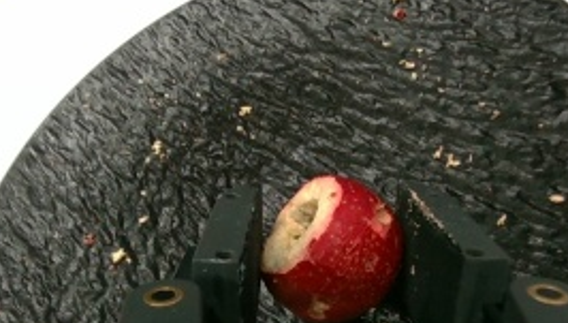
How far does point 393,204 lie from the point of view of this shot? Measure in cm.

12.4 centimeters.

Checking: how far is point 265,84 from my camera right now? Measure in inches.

7.0 inches.

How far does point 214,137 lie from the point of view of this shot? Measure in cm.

17.3 centimeters.

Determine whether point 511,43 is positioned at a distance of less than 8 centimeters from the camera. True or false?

False.

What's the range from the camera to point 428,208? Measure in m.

0.084 meters.

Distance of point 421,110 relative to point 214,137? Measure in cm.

7.5 centimeters.

